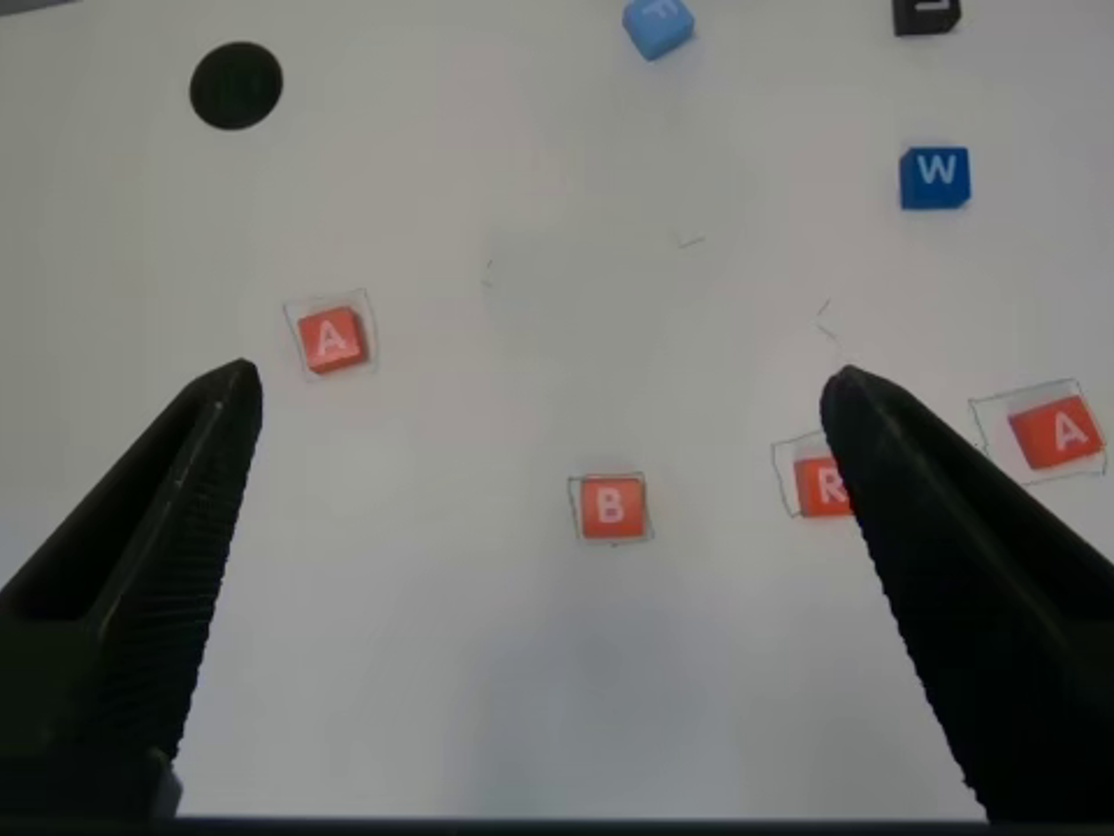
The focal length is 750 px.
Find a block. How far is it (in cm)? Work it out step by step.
Pixel: (1057, 430)
Edge pixels: (1047, 404), (1065, 461)
Span in the image = √((1065 − 1047)² + (461 − 404)²) = 60 px
True span ≈ 3.0 cm
Distance from the camera = focal length × true span / span in the image = 750 × 3.0 / 60 = 37.5 cm
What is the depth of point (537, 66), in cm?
44.2
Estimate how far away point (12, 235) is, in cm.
45.6
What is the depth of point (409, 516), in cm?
40.9
